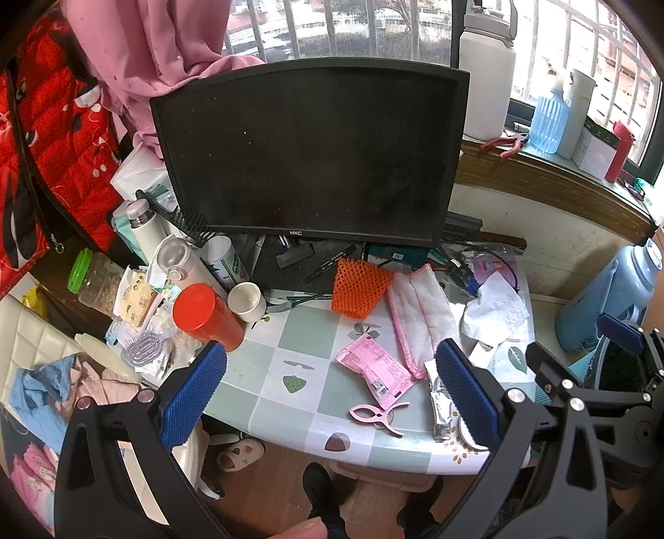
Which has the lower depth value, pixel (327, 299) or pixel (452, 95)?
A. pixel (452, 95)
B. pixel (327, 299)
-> A.
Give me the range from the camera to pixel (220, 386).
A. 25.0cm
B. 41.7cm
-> B.
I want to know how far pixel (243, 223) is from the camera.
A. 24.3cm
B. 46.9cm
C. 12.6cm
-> B.
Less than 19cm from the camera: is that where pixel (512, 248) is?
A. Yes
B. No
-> B.
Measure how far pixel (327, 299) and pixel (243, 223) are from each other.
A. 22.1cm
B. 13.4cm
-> A.
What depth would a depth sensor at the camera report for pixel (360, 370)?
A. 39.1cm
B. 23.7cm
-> A.
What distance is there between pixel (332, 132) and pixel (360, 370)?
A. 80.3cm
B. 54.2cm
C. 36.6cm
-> C.
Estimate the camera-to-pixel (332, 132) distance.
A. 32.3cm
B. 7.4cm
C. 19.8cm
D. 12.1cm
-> A.
